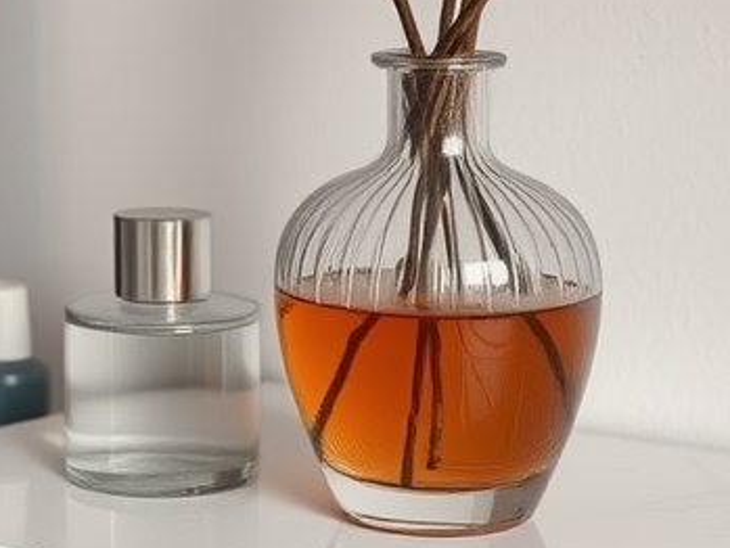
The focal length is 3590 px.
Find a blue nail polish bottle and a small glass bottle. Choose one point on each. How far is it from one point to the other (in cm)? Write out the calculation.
Blue nail polish bottle: pixel (1, 362), depth ~ 149.2 cm
Small glass bottle: pixel (162, 367), depth ~ 130.8 cm
Difference in the image plane ~ 7.1 cm
Depth difference = 149.2 - 130.8 = 18.4 cm
Total distance = sqrt(difference in the image plane**2 + depth difference**2) = sqrt(7.1**2 + 18.4**2) = 19.7 cm
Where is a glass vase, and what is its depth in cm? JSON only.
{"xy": [440, 314], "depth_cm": 120.9}
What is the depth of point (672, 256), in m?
1.355
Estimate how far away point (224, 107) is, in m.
1.480
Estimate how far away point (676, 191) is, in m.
1.354
